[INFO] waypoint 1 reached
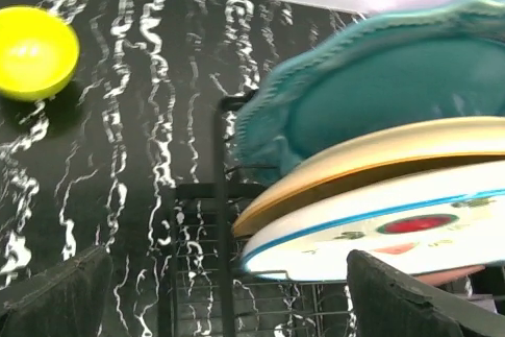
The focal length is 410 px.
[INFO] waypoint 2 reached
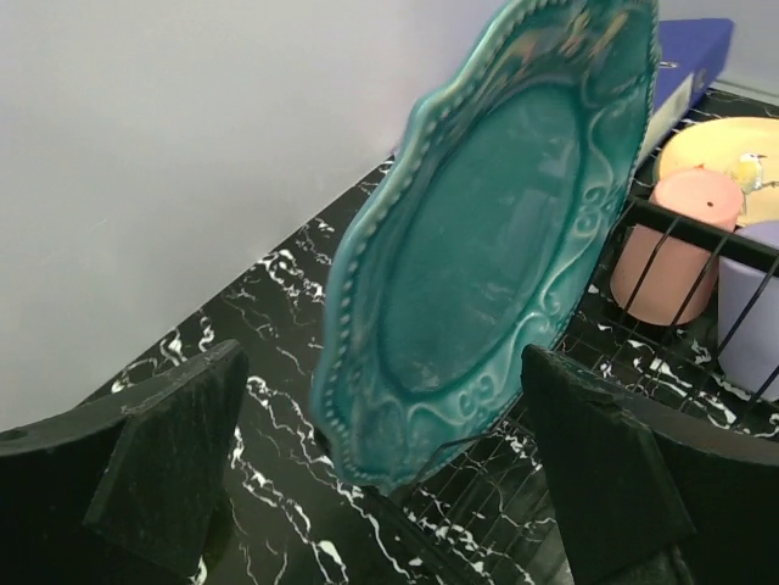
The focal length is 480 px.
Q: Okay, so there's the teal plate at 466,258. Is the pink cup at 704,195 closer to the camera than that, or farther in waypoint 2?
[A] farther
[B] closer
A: A
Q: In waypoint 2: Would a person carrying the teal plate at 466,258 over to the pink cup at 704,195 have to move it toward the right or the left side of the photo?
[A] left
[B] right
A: B
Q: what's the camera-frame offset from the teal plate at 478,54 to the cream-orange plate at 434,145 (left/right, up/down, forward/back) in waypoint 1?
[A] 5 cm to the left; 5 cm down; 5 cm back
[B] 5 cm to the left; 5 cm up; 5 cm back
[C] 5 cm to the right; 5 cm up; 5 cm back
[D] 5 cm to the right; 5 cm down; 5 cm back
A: A
